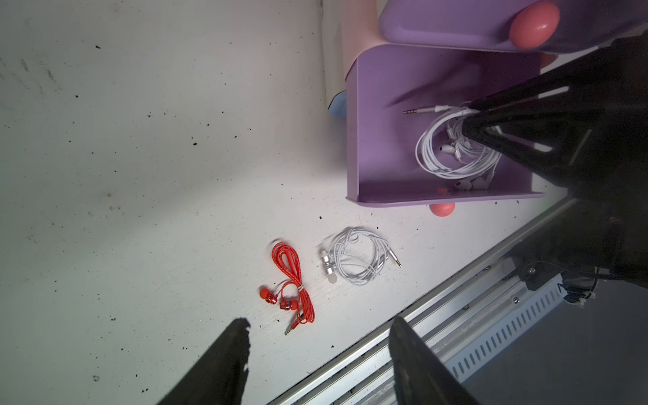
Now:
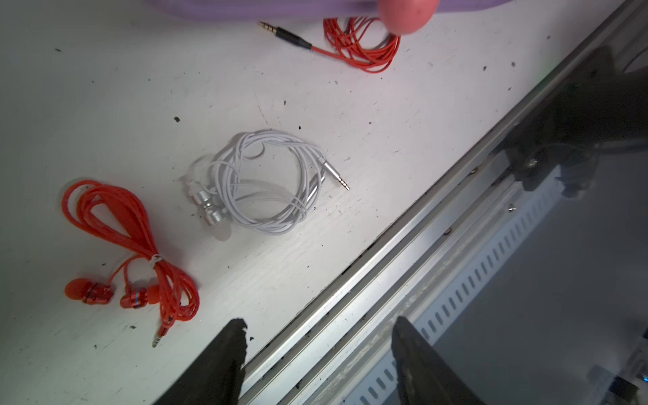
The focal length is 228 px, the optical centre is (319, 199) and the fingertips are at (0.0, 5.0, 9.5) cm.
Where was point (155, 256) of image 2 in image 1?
[302, 285]
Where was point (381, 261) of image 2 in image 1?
[416, 317]
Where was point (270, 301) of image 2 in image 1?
[346, 325]
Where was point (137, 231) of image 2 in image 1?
[296, 270]
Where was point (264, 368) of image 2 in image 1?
[333, 370]
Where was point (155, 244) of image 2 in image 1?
[301, 279]
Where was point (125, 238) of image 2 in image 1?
[290, 272]
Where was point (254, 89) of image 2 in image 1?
[358, 206]
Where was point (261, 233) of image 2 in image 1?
[349, 283]
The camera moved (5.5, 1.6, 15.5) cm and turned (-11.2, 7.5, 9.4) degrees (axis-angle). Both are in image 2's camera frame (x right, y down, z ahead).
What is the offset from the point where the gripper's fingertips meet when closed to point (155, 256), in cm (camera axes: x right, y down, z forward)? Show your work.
Same point in image 1: (302, 285)
Lens distortion: small
With the camera's turn undone = (302, 285) rotated by (11.2, -7.5, -9.4) degrees = (284, 242)
Disparity in x = 284 - 155 = 129 px
Pixels from centre = 284 - 319 = -35 px
Depth = (focal length × move right - pixels from centre × move ahead) / disparity = (228 × 5.5 - (-35) × 15.5) / 129 = (1254 - (-542.5)) / 129 = 1796.5 / 129 = 13.9 cm
Right of the camera ≈ -10.0 cm
Down from the camera ≈ 3.3 cm
From the fingertips = (right, down, depth) - fingertips = (-10.0, 3.3, 13.9) - (0.0, 5.0, 9.5) = (-10.0, -1.7, 4.4) cm
Between the fingers? no
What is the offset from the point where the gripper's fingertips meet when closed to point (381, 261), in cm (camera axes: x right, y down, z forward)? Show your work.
Same point in image 1: (416, 317)
Lens distortion: small, but non-square pixels can throw off triangulation
Depth ≈ 22.1 cm
Right of the camera ≈ 6.0 cm
Down from the camera ≈ 5.6 cm
From the fingertips = (right, down, depth) - fingertips = (6.0, 5.6, 22.1) - (0.0, 5.0, 9.5) = (6.0, 0.6, 12.6) cm
Between the fingers? no
